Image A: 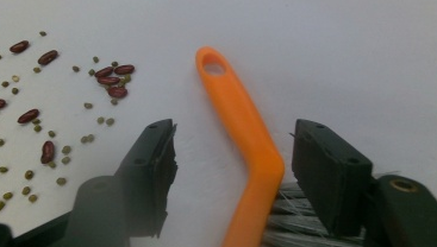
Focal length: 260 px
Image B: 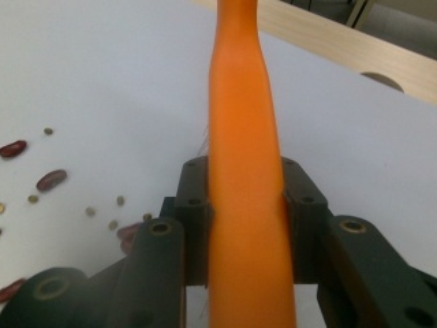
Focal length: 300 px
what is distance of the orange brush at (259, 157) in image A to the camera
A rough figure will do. In camera coordinates, the orange brush at (259, 157) in image A has a depth of 15 cm.
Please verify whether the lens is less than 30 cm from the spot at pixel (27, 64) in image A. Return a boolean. true
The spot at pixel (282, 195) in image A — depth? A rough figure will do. The z-distance from the camera to the spot at pixel (282, 195) in image A is 13 cm.
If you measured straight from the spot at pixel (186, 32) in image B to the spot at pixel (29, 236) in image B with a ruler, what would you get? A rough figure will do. In the real scene, the spot at pixel (186, 32) in image B and the spot at pixel (29, 236) in image B are separated by 21 cm, point to point.
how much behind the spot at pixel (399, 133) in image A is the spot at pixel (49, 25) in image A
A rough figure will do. The offset in depth of the spot at pixel (49, 25) in image A relative to the spot at pixel (399, 133) in image A is 8 cm.
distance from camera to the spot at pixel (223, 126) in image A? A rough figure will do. In camera coordinates, the spot at pixel (223, 126) in image A has a depth of 17 cm.
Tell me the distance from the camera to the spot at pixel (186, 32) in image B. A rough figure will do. The estimated depth of the spot at pixel (186, 32) in image B from the camera is 27 cm.
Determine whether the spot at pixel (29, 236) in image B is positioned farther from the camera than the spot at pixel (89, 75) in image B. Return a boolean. false
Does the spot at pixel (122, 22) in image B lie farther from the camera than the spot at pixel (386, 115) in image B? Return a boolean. true
